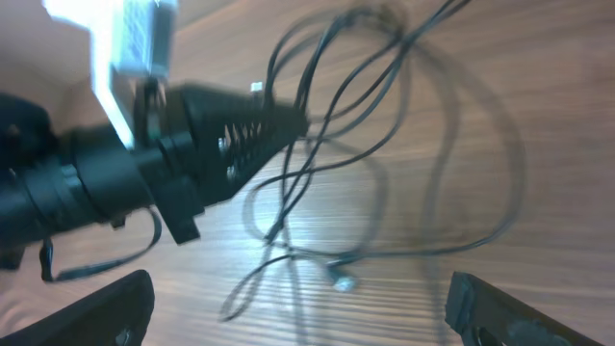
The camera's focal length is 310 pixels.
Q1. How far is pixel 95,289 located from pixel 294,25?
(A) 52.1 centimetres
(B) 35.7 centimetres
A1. (A)

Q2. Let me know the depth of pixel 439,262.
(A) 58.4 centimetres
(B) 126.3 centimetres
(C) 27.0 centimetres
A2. (C)

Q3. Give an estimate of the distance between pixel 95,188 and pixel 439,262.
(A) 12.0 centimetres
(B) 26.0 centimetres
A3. (B)

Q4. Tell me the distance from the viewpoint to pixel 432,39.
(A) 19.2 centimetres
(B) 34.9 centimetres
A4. (B)

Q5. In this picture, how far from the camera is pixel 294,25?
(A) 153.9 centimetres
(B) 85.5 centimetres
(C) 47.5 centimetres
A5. (C)

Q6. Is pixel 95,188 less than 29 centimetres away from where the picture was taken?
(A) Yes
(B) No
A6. (A)

